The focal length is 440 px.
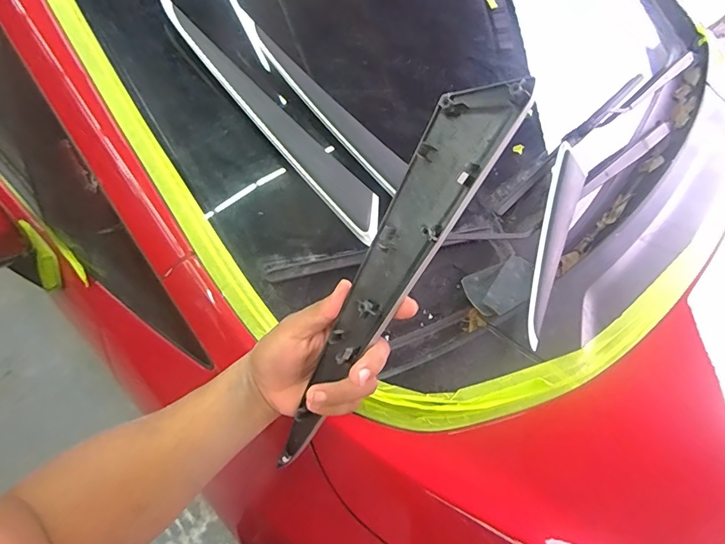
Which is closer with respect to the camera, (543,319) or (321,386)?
(321,386)

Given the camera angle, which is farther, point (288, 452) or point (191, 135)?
point (191, 135)

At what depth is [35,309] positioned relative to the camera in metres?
1.776

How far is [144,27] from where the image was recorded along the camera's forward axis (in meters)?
0.586

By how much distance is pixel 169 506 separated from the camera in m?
0.403

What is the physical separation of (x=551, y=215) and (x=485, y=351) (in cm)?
25.6

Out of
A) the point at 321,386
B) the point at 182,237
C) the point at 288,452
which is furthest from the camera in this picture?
the point at 182,237

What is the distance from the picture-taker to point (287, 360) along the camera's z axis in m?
0.369

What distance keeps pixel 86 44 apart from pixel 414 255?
1.622ft

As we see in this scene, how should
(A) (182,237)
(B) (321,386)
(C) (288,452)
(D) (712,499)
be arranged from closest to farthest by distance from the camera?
(B) (321,386) < (C) (288,452) < (A) (182,237) < (D) (712,499)

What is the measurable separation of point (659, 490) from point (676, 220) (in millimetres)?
1274

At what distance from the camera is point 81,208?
75.6cm

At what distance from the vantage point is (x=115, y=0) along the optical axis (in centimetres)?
58.5

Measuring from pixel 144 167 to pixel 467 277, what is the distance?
45.1 centimetres

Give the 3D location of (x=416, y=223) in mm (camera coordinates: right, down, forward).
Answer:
(42, -36, 334)

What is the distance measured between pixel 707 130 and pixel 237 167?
3.329 feet

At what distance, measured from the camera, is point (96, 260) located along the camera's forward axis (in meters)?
0.780

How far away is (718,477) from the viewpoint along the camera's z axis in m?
1.295

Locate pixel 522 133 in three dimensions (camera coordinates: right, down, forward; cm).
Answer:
(29.3, -25.3, 79.3)

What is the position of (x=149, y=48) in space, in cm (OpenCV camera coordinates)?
(-26.7, -28.3, 58.1)

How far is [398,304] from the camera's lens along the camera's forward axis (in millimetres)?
338

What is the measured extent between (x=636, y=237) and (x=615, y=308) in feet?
0.507
